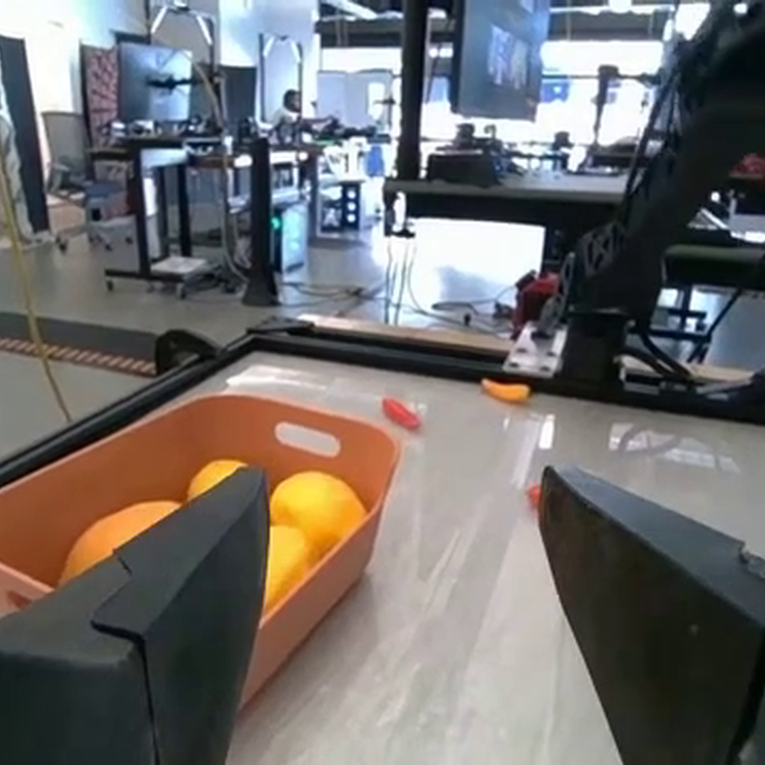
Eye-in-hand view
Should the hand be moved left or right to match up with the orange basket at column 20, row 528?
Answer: left
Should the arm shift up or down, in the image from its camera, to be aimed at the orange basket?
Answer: down
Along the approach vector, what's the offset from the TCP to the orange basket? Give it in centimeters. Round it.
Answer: 19
